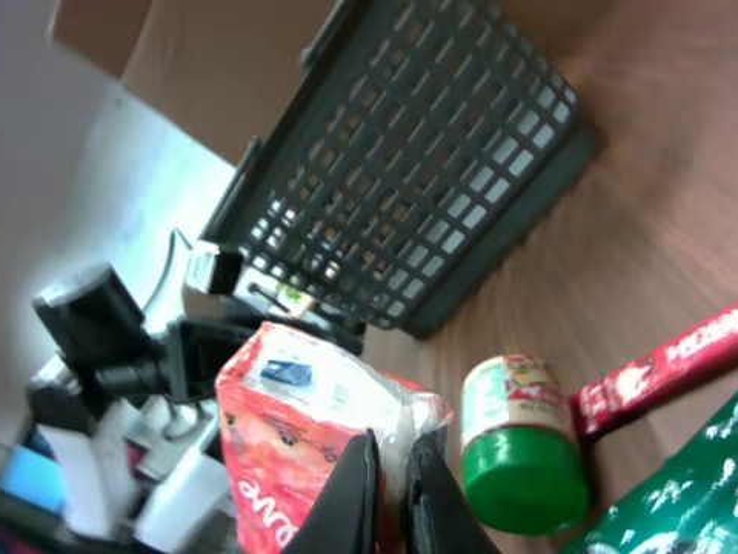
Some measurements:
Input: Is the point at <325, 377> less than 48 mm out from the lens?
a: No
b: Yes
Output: a
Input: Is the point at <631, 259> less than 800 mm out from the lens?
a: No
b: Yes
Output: b
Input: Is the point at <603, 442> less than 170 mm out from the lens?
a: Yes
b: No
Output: b
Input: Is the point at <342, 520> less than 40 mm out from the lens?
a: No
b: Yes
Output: a
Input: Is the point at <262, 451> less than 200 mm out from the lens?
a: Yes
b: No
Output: a
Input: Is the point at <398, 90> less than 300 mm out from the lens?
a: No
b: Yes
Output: a
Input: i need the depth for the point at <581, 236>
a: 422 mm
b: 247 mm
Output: a
